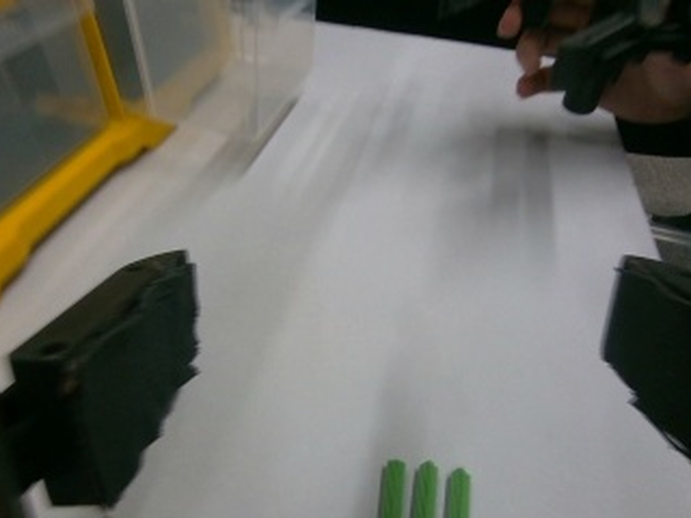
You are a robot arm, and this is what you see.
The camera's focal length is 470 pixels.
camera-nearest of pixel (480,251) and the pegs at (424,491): the pegs at (424,491)
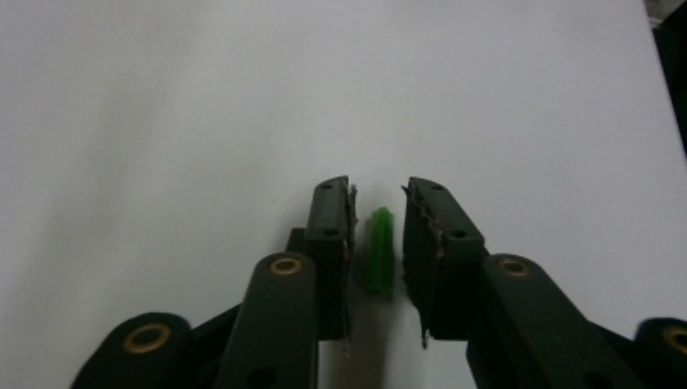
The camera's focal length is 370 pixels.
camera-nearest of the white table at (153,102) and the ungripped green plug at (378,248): the ungripped green plug
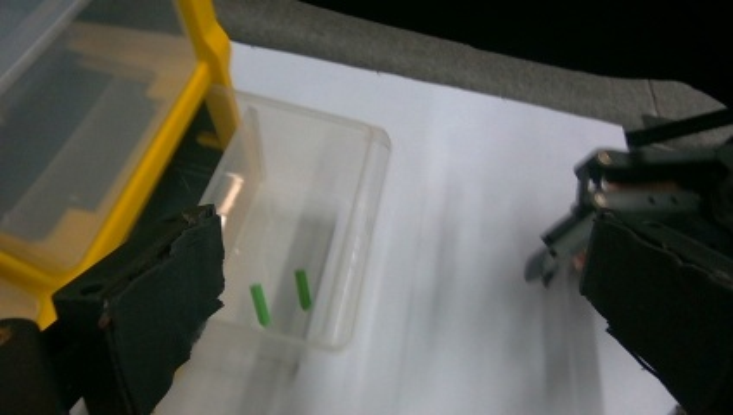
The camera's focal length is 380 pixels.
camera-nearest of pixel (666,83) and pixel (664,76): pixel (664,76)
